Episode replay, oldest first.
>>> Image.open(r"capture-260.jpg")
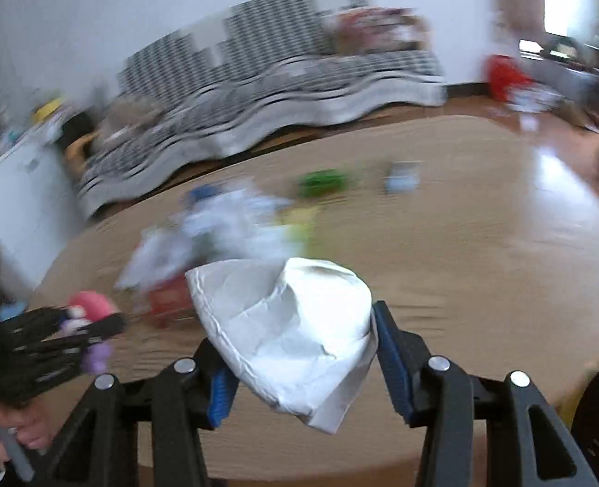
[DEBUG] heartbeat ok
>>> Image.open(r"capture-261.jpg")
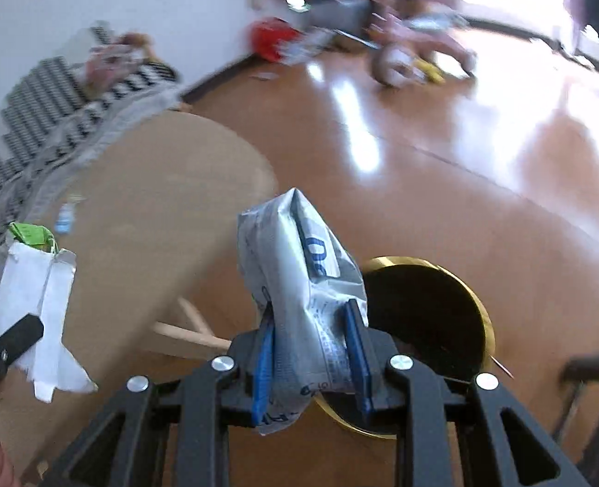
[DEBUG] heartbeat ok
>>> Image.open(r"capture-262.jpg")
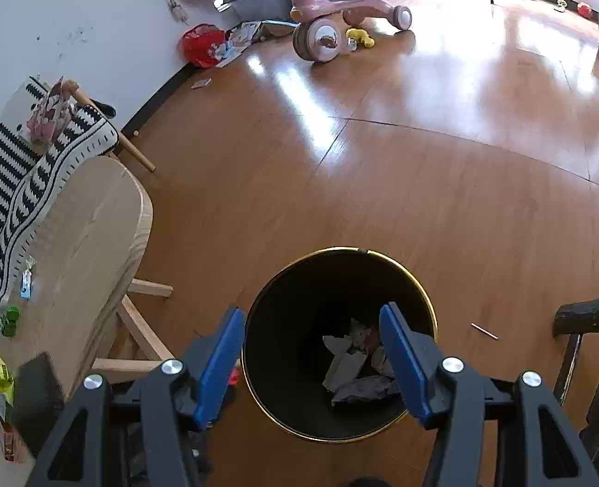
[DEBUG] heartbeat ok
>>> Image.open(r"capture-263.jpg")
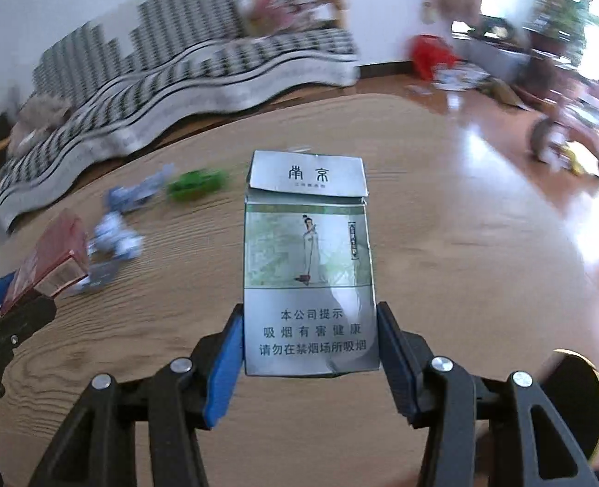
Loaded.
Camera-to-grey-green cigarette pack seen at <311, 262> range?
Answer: 11.1 centimeters
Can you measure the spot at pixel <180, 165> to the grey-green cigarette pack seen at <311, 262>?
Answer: 37.3 centimeters
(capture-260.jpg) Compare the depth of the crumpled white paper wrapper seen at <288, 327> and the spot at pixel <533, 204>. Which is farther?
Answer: the spot at pixel <533, 204>
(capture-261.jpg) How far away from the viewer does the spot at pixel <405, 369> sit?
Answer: 6.9 centimeters
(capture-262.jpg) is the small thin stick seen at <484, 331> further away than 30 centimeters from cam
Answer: yes
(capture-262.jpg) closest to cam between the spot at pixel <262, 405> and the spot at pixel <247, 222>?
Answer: the spot at pixel <262, 405>
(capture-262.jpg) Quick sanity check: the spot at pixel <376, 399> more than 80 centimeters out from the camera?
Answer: no
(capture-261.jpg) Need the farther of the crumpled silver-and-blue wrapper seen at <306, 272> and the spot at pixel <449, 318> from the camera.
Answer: the spot at pixel <449, 318>
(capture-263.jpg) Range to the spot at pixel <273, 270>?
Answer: 11.0 centimeters
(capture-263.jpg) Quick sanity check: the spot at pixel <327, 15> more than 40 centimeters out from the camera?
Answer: yes
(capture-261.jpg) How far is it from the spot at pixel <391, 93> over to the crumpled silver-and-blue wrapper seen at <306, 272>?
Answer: 135.4 centimeters
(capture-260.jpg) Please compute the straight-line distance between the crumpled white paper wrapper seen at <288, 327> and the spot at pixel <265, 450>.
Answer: 17.2 centimeters
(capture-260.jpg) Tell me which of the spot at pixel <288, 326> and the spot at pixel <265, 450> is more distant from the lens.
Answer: the spot at pixel <265, 450>
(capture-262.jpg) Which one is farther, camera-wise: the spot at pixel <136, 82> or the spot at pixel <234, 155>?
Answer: the spot at pixel <136, 82>
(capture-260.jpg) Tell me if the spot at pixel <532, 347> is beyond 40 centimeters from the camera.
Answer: no
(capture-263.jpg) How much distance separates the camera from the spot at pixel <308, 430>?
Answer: 16.0 centimeters
